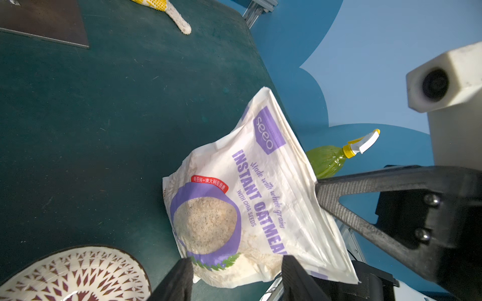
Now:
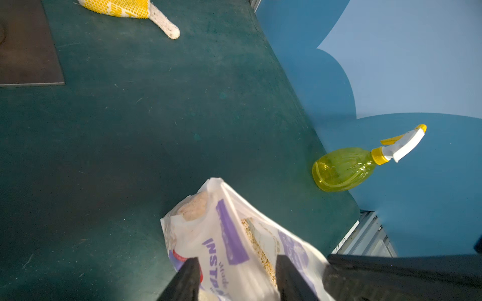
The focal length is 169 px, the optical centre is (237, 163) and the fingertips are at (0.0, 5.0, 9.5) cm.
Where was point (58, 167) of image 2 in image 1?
[80, 121]
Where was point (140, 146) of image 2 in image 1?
[156, 117]
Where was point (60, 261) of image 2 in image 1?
[80, 207]
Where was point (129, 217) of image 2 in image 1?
[145, 177]
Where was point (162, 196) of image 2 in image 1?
[173, 163]
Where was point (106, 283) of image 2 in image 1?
[123, 234]
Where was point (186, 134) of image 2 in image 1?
[195, 115]
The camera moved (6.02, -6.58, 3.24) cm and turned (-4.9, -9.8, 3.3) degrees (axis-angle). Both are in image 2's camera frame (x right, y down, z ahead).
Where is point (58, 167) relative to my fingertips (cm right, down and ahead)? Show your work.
In image 1: (80, 121)
Lens distortion: small
Without the rotation = (80, 121) rotated by (4.9, 9.8, -3.3) degrees = (122, 119)
Shift in x = 122 - 58 = 64 px
Pixels from centre = 122 - 237 = -115 px
Depth = (focal length · move right - pixels from centre · move ahead) / shift = (169 · 6.02 - (-115) · 3.24) / 64 = (1017.38 - (-372.6)) / 64 = 1389.98 / 64 = 21.7 cm
Right of the camera ≈ -23.1 cm
Down from the camera ≈ 0.4 cm
From the fingertips = (right, down, depth) - fingertips = (-23.1, 0.4, 21.7) - (0.0, 5.0, 9.5) = (-23.1, -4.6, 12.2) cm
Is that point where the fingertips would close? no
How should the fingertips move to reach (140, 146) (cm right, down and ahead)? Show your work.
In image 1: (156, 117)
Lens distortion: small
Without the rotation = (156, 117) rotated by (4.9, 9.8, -3.3) degrees = (185, 108)
Shift in x = 185 - 140 = 45 px
Pixels from centre = 185 - 237 = -52 px
Depth = (focal length · move right - pixels from centre · move ahead) / shift = (169 · 6.02 - (-52) · 3.24) / 45 = (1017.38 - (-168.48)) / 45 = 1185.86 / 45 = 26.4 cm
Right of the camera ≈ -15.1 cm
Down from the camera ≈ -2.4 cm
From the fingertips = (right, down, depth) - fingertips = (-15.1, -2.4, 26.4) - (0.0, 5.0, 9.5) = (-15.1, -7.4, 16.9) cm
Is that point where the fingertips would close? no
